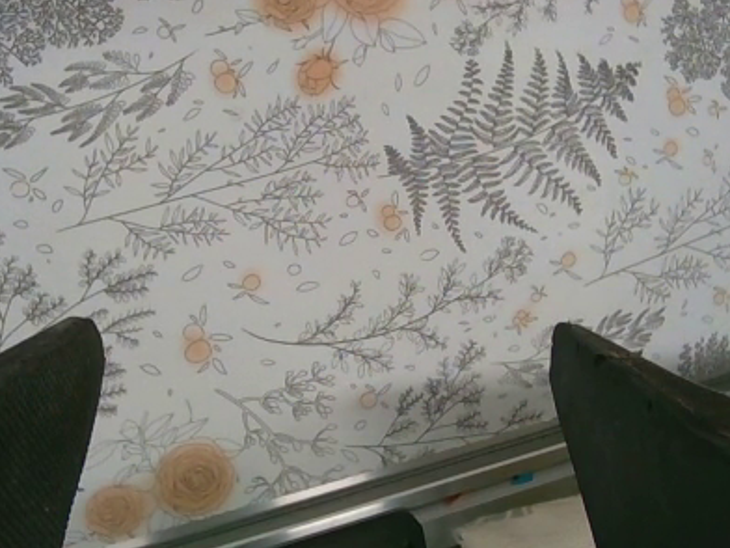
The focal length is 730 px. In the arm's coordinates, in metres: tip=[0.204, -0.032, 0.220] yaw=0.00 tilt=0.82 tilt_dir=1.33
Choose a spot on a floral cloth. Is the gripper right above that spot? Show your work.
Floral cloth: at (127, 64)
Spot straight below the gripper: (221, 249)
Offset right in the picture ≈ -0.043 m
Offset up in the picture ≈ 0.088 m
Picture right, in the arm's axes = (cos(yaw), sin(yaw)) = (cos(0.00), sin(0.00)) = (1.000, 0.000)
Picture up, in the arm's axes = (-sin(yaw), cos(yaw)) = (0.000, 1.000)
Move = offset right × picture right + offset up × picture up = -0.043 × (1.000, 0.000) + 0.088 × (0.000, 1.000) = (-0.043, 0.088) m
Target = tip + move = (0.204, -0.032) + (-0.043, 0.088) = (0.161, 0.056) m
Length of the move = √((-0.043)² + 0.088²) = 0.098 m
Lined up (within 0.02 m)? 0.098 ≥ 0.02, so no
